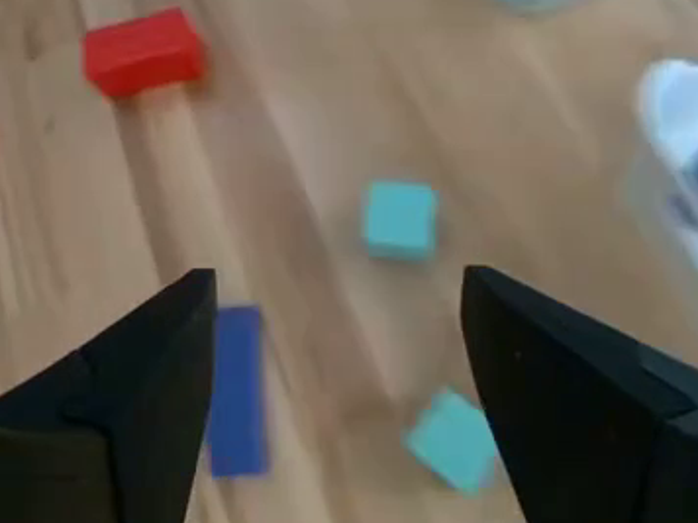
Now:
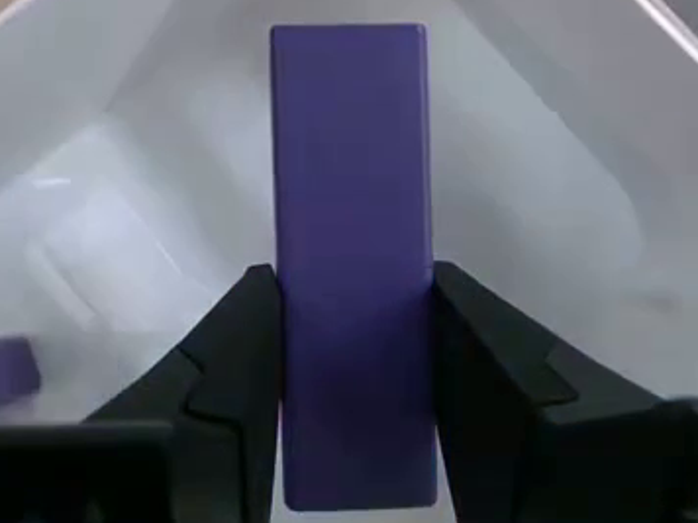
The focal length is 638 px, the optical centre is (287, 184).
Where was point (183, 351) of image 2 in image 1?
on the gripper
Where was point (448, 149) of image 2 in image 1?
out of view
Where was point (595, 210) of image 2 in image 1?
out of view
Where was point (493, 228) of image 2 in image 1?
out of view
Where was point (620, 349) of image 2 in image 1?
out of view
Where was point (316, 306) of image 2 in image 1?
out of view
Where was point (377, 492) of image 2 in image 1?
out of view
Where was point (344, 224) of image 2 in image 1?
out of view
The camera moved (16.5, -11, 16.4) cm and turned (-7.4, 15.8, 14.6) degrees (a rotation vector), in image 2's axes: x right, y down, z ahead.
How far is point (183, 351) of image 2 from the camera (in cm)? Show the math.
Same point in image 1: it moves with the camera, so can't triangulate
Estimated depth ≈ 7.5 cm
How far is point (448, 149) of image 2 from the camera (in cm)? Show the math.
Same point in image 1: out of view, so can't triangulate
Estimated depth ≈ 16.8 cm
